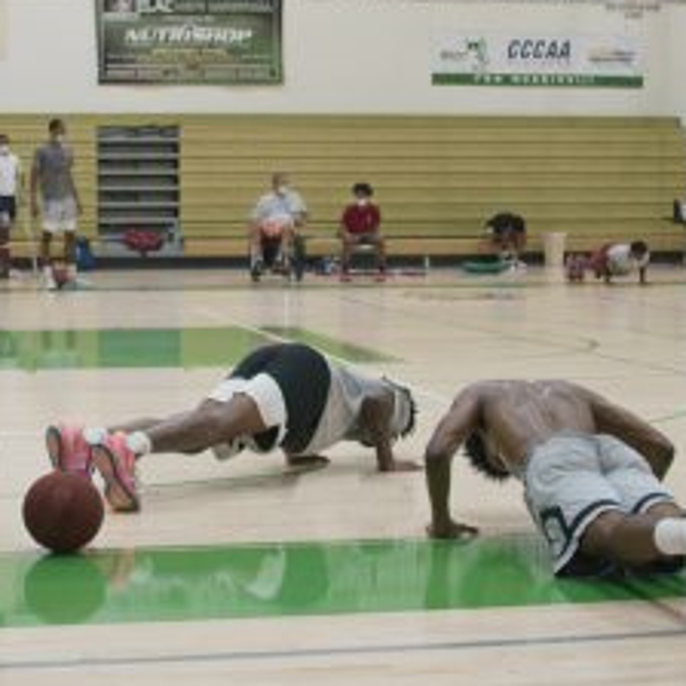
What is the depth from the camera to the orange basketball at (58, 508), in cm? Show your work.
Opposite edges: (62, 471), (62, 555)
Real span across the view ≈ 24.7 cm
Span in pixels = 555 - 471 = 84 px
Focal length ≈ 1480 px
Depth = focal length · real span / span in pixels = 1480 · 24.7 / 84 = 435.2 cm
